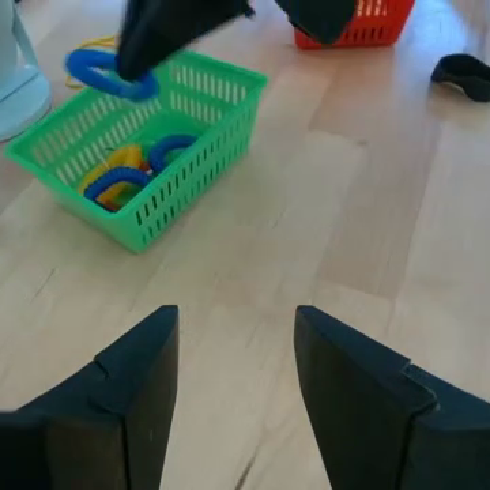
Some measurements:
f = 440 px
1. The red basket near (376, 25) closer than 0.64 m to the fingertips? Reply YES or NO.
YES
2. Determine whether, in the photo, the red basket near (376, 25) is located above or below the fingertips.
In the photo, the red basket near (376, 25) is above the fingertips.
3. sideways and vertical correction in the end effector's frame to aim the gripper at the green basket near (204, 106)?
Move 0.003 m to the left and 0.043 m up.
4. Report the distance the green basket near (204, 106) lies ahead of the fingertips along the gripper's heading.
The green basket near (204, 106): 0.269 m.
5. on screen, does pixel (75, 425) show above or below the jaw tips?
In the photo, pixel (75, 425) is below the jaw tips.
